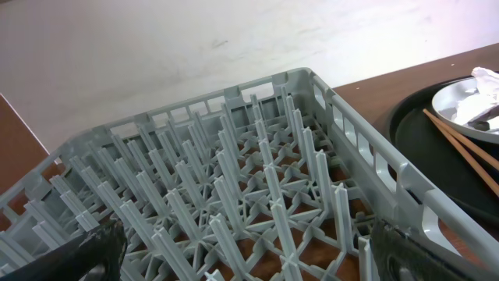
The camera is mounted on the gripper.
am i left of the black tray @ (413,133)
yes
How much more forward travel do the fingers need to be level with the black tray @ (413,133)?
approx. 0.273 meters
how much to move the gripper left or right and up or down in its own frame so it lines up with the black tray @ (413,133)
right 0.246 meters; down 0.083 meters
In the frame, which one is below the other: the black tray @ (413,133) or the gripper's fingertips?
the gripper's fingertips
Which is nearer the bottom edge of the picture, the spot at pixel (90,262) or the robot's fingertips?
the spot at pixel (90,262)
